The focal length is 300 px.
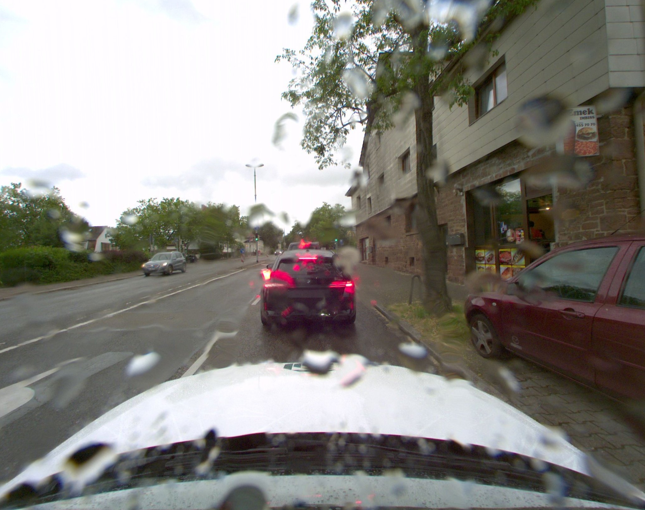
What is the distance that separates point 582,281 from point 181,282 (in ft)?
48.8

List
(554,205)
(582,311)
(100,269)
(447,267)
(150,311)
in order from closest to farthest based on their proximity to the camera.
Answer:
(582,311)
(554,205)
(150,311)
(447,267)
(100,269)

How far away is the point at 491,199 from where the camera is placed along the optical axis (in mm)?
9049

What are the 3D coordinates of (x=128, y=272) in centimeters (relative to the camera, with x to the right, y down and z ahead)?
(-1595, 144, 2398)

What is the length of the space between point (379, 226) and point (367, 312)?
600 inches

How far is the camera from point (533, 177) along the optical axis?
7.46m

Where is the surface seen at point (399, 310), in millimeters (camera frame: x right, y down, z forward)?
(1657, 1200, 6810)

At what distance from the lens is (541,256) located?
10.4ft

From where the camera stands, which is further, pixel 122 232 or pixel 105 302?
pixel 122 232

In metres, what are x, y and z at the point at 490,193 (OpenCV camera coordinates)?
(4.82, -1.76, 9.05)

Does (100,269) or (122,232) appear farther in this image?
(122,232)

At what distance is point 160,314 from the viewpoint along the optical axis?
7.06m

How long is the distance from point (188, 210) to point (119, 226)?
38.1 ft

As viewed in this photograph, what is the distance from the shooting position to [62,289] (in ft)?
46.1

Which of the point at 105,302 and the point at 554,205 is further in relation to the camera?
the point at 105,302

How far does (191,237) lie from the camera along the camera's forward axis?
5599 cm

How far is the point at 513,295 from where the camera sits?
3463 millimetres

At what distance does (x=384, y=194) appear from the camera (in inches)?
693

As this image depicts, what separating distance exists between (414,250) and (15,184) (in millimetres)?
65918

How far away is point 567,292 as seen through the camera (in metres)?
2.77

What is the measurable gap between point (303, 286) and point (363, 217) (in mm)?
18404

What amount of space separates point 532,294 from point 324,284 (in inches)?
120

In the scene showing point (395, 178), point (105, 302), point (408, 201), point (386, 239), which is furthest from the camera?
point (386, 239)
